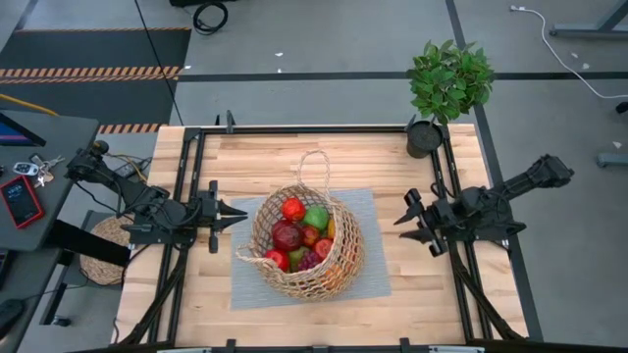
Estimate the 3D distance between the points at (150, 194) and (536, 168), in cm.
98.4
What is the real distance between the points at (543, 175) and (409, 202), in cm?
34.6
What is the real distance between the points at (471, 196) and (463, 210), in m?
0.04
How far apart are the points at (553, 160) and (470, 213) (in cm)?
31.1
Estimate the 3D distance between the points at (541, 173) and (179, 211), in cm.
90.7
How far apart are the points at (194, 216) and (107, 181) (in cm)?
22.7
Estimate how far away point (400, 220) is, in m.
0.81
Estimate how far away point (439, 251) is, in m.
0.78
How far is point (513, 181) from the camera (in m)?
0.84
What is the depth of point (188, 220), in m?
0.75
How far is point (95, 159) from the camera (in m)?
0.78
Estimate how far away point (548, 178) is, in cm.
81.1
